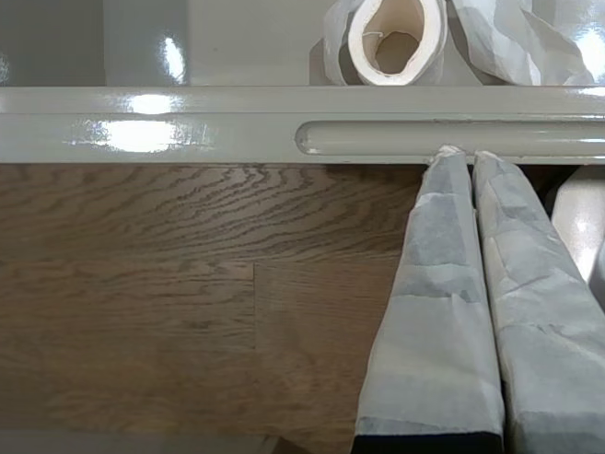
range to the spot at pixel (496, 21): 0.363 m
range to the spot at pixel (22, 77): 0.381 m
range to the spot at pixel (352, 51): 0.319 m
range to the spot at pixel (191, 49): 0.441 m
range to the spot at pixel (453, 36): 0.391 m
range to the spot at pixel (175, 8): 0.440 m
